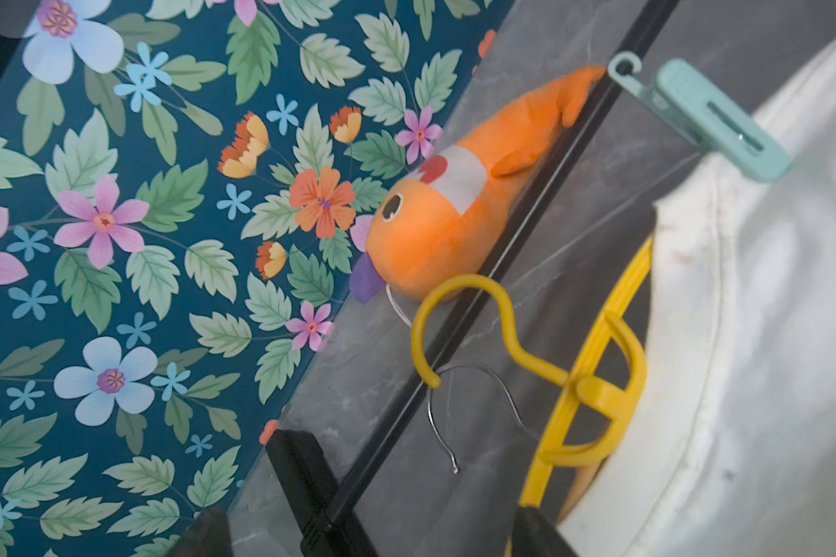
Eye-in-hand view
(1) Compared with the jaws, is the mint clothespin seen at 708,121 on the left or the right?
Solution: Confirmed: right.
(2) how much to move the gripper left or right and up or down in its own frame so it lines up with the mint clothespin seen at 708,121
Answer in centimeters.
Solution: Move the gripper 12.0 cm to the right and 5.5 cm up.
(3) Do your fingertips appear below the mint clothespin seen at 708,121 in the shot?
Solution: Yes.
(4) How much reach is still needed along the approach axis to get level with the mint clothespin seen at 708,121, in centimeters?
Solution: Looks like 11.1 cm.
